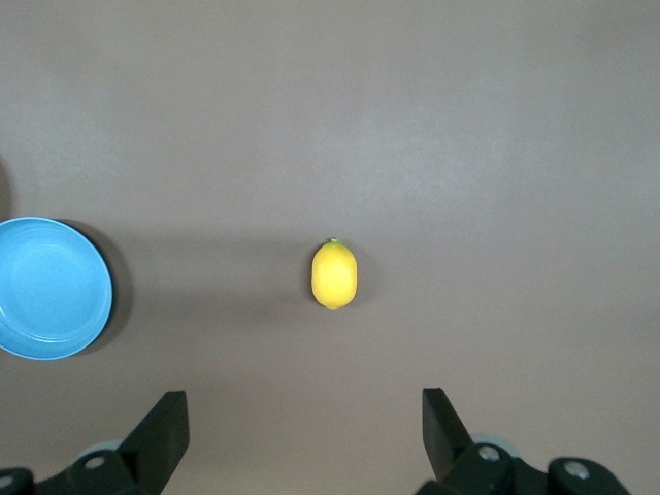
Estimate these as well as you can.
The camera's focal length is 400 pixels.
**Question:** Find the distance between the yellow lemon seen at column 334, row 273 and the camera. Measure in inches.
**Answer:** 19.7

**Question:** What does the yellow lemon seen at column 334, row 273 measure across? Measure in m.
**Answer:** 0.061

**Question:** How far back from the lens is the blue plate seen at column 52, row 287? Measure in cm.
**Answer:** 54.9

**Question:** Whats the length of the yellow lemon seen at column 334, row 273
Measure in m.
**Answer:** 0.093

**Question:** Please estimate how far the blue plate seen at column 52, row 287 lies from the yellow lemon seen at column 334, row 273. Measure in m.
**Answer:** 0.396

